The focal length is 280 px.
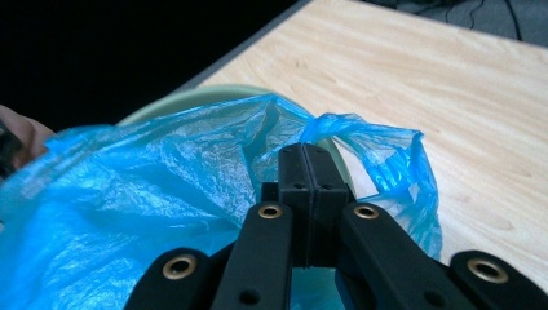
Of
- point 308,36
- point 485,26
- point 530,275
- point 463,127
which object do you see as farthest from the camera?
point 485,26

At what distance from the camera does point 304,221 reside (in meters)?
0.082

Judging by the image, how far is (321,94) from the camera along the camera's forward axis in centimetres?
45.3

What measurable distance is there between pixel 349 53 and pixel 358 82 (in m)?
0.076

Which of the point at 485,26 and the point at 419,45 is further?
the point at 485,26

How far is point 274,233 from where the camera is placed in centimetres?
6.5

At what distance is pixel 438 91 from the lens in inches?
15.21

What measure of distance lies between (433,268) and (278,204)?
0.126 ft

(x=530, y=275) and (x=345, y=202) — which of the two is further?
(x=530, y=275)

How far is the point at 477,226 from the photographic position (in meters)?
0.280

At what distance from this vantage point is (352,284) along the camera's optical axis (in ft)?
0.234

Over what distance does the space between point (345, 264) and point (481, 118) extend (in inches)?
14.43

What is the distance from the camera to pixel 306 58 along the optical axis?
51.8 cm

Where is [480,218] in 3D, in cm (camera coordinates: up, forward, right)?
(-6.4, 28.3, 21.1)

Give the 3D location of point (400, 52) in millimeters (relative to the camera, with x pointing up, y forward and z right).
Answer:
(168, 452, 206)

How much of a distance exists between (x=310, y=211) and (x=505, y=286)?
45mm

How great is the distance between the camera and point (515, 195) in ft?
0.936

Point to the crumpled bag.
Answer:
(160,187)
